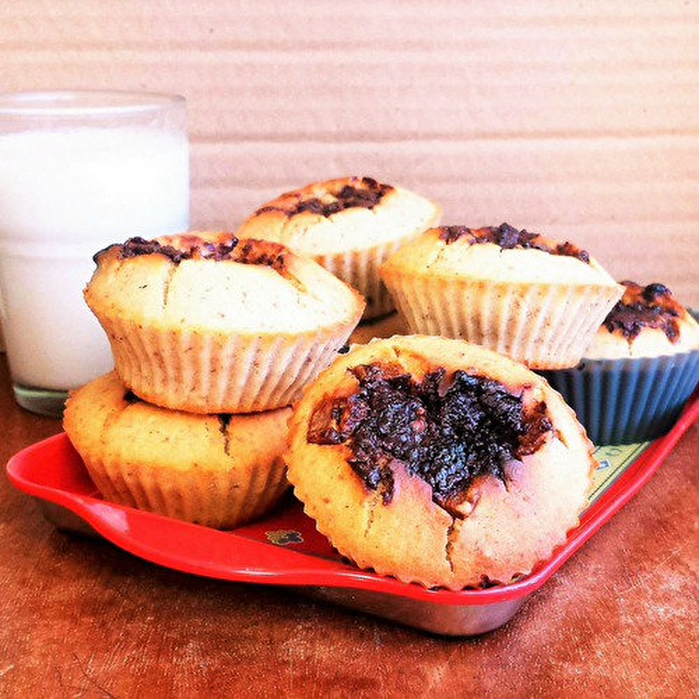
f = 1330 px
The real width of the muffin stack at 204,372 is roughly eight centimetres.
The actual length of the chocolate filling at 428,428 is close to six centimetres.
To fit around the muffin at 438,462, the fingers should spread seven centimetres.
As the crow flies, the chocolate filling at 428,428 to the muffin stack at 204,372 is six centimetres.
